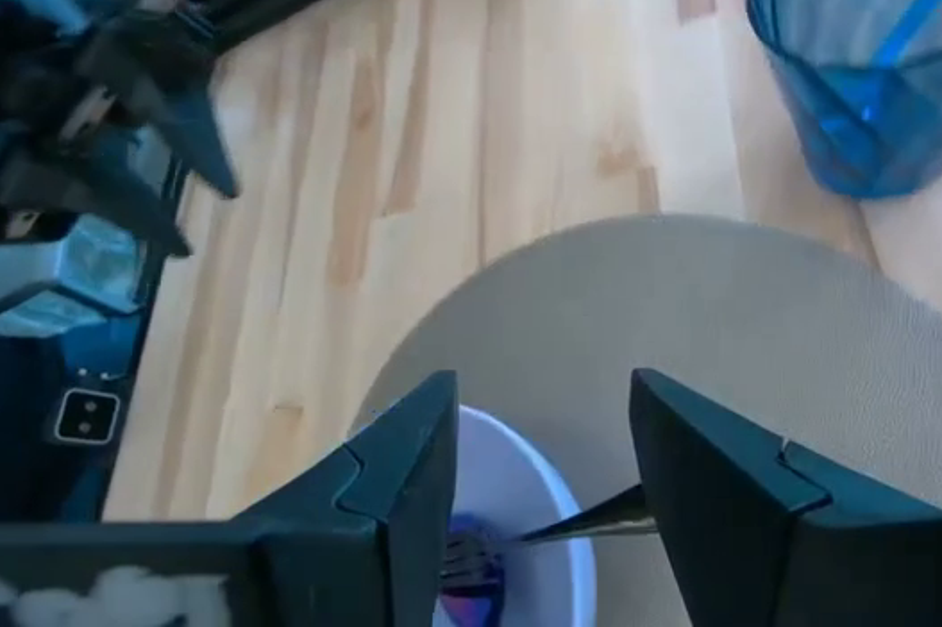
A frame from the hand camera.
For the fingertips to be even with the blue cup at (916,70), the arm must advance 4.0 in.
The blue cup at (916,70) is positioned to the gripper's right.
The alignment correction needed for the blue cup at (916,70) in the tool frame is 4.8 in right and 2.4 in up.
